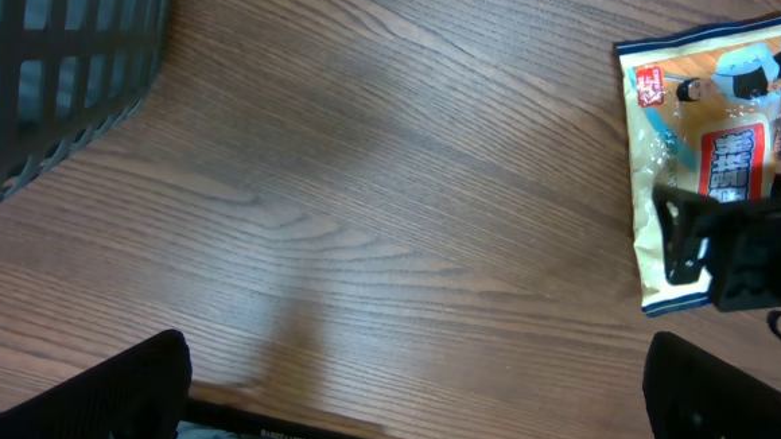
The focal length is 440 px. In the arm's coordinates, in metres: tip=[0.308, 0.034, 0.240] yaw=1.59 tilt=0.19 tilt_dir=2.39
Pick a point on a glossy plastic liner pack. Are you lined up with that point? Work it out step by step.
Glossy plastic liner pack: pixel (710, 76)
Spot straight below the gripper: (367, 141)
Gap right in the picture ~ 0.274 m
Gap up in the picture ~ 0.050 m
Picture right, in the arm's axes = (cos(yaw), sin(yaw)) = (cos(1.59), sin(1.59)) = (-0.019, 1.000)
Picture up, in the arm's axes = (-sin(yaw), cos(yaw)) = (-1.000, -0.019)
Move = gap right * picture right + gap up * picture up = 0.274 * (-0.019, 1.000) + 0.050 * (-1.000, -0.019) = (-0.055, 0.273) m
New position = tip + move = (0.308, 0.034) + (-0.055, 0.273) = (0.253, 0.307) m
Length of the move = sqrt((-0.055)**2 + 0.273**2) = 0.278 m
Lined up (within 0.02 m)? 0.278 >= 0.02, so no
